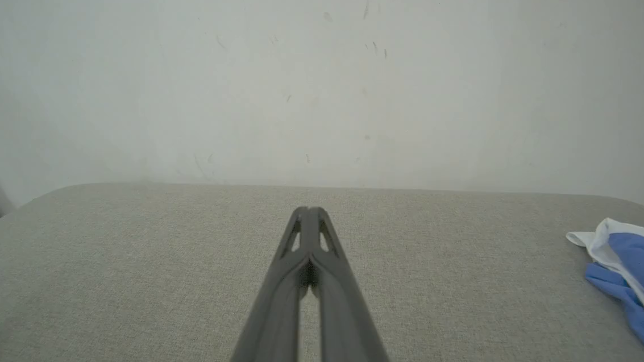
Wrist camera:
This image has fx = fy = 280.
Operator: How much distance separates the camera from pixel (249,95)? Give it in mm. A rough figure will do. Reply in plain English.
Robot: Measured from the camera, pixel (249,95) is 551mm away.
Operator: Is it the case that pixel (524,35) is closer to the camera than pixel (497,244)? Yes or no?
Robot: No.
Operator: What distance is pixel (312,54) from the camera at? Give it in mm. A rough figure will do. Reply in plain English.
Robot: Seen from the camera, pixel (312,54) lies at a depth of 499mm.
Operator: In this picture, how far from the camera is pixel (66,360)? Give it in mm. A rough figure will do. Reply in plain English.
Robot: The range from the camera to pixel (66,360) is 209mm.
